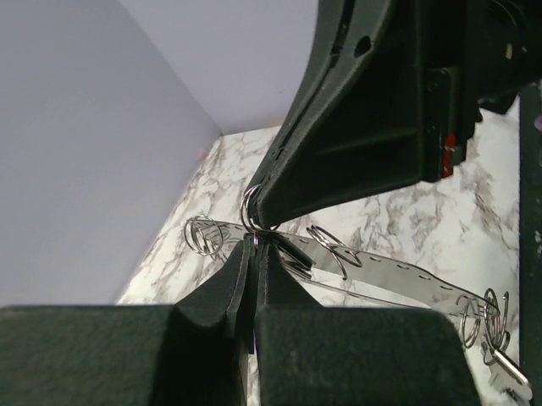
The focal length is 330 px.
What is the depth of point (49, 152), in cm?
62.2
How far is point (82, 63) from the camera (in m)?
0.67
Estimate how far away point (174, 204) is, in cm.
85.3
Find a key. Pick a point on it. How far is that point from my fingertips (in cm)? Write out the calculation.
Where the fingertips would meet: at (258, 249), depth ≈ 14.9 cm
Key: at (506, 378), depth ≈ 32.5 cm
Forward = object depth − fingertip depth = 32.5 − 14.9 = 17.6 cm
Right of the fingertips ≈ 23.8 cm
Down from the fingertips ≈ 15.1 cm
Distance = √(forward² + right² + down²) = √(17.6² + 23.8² + 15.1²) = 33.2 cm
